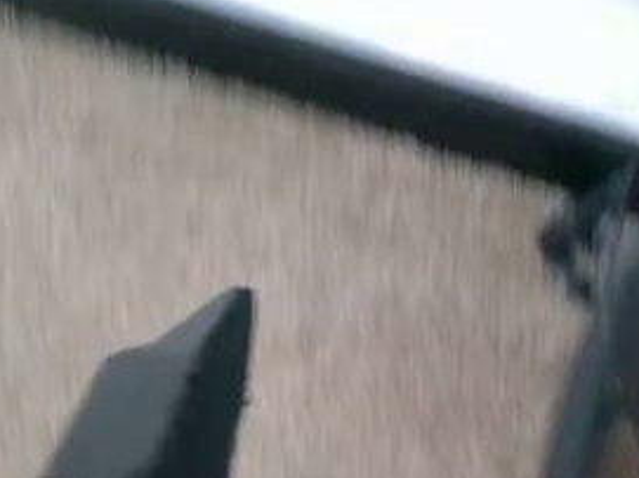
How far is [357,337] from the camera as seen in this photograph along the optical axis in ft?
1.534

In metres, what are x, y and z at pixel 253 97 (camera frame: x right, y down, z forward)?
(-0.043, -0.069, 0.523)

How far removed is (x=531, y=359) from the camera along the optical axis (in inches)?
18.99

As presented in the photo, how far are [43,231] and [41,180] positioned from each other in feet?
0.096

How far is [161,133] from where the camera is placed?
513mm

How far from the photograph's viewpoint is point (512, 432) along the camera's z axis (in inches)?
18.13

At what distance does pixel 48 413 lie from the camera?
424mm

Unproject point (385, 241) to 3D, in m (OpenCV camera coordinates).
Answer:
(0.044, 0.002, 0.499)

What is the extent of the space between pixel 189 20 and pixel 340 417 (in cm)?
21.0

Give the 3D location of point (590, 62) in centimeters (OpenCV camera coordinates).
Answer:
(16.1, -7.8, 45.1)

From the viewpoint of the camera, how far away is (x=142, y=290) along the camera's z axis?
18.28 inches

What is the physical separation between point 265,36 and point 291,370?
0.521 ft

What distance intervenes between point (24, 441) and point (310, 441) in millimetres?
155

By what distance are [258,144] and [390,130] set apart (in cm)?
8.8

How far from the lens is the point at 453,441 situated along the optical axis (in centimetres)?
45.1

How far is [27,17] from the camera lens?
520mm

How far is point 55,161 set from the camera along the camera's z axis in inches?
19.53

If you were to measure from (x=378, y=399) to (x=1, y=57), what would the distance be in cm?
30.0
